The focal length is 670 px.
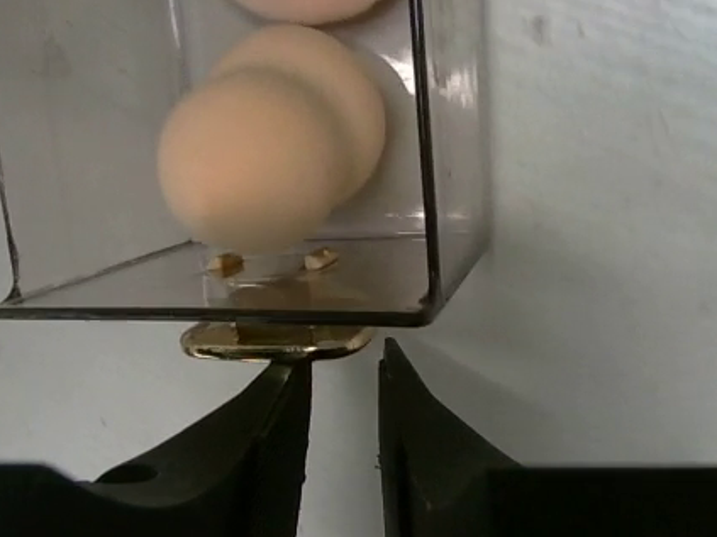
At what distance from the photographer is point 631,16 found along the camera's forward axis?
0.139 m

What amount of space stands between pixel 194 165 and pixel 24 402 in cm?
13.5

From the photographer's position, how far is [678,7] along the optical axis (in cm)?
13.6

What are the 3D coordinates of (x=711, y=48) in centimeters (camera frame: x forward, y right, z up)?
(13.6, 7.3, 4.6)

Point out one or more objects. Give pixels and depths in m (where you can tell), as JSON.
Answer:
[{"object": "gold handle", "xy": [273, 344], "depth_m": 0.128}, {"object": "clear drawer", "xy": [414, 119]}]

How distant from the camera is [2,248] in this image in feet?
0.668

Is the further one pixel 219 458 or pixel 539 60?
pixel 539 60

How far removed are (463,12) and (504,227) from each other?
4.8cm

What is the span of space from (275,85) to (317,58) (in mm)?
15

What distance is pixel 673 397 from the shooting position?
15.0cm

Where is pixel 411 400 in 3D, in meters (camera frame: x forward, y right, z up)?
(0.106, 0.008, -0.021)

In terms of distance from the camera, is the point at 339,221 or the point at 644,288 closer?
the point at 644,288

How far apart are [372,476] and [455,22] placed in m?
0.115

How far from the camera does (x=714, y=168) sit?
0.457 ft

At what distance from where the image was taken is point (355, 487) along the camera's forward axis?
7.09 inches

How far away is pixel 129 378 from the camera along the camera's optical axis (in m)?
0.197

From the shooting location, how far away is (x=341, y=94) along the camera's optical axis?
0.137 m
